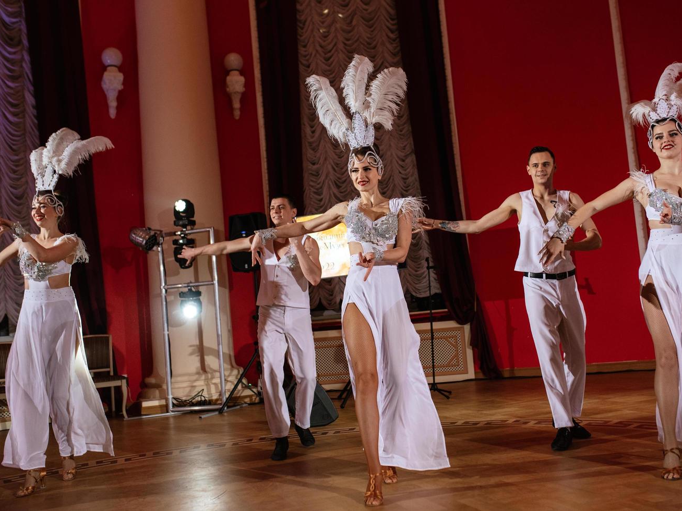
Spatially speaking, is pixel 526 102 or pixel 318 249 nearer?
pixel 318 249

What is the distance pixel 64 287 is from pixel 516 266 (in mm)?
2932

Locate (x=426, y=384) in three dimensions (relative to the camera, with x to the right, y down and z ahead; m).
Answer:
(0.44, 0.66, 3.58)

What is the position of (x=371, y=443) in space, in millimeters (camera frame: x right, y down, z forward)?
(142, 884, 3285)

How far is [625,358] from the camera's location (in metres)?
8.09

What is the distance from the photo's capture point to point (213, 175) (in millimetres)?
8203

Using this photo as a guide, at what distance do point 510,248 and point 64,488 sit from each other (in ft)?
19.2

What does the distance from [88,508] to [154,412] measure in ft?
14.0

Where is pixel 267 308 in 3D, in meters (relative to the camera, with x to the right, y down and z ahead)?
(-0.51, 0.37, 4.92)

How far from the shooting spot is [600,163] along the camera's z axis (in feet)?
26.8

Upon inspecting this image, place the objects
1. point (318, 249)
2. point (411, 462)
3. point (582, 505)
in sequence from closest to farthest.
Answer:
1. point (582, 505)
2. point (411, 462)
3. point (318, 249)

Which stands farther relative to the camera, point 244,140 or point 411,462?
point 244,140

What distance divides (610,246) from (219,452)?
537 cm

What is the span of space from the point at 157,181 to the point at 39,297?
3.67 meters

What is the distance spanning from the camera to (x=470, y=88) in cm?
871

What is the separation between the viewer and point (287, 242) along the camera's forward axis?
5009mm

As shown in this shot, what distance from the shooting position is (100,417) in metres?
4.71

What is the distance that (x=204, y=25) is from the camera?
27.7ft

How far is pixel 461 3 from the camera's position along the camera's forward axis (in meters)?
8.80

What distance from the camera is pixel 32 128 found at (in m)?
7.93

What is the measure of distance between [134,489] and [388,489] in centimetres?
146

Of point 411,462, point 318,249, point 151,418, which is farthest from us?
point 151,418
